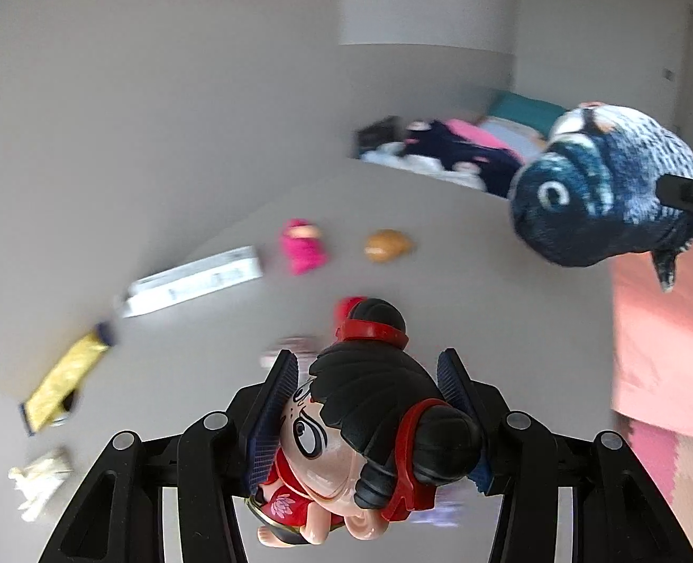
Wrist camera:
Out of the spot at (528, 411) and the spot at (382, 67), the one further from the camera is the spot at (382, 67).
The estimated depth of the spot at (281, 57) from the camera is 37.9 centimeters.
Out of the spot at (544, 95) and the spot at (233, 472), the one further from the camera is the spot at (544, 95).
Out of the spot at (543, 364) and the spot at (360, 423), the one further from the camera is the spot at (543, 364).
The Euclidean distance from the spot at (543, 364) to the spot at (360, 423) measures 25.1 centimeters.
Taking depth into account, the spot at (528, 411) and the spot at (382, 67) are 67.3 centimeters apart.
